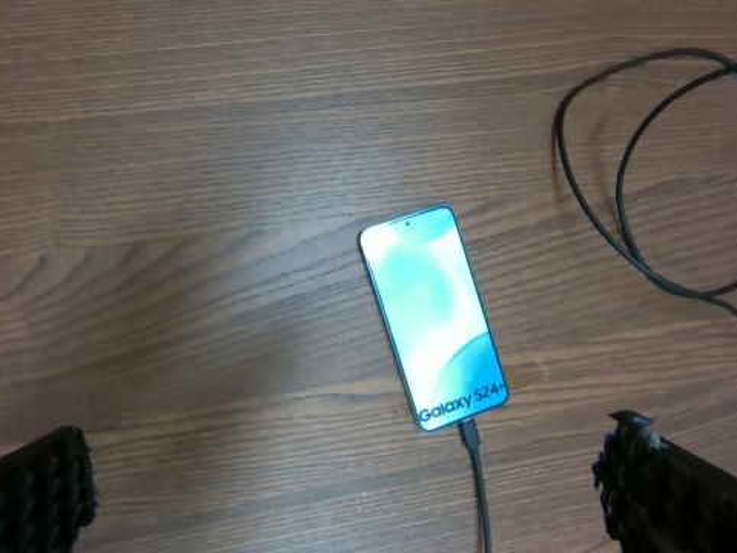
Q: How far must the arm move sideways so the gripper is aligned with the phone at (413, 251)? Roughly is fine.
A: Right: 6 centimetres
Q: how far till the fingertips are even with the phone
Roughly is fine.
A: 27 centimetres
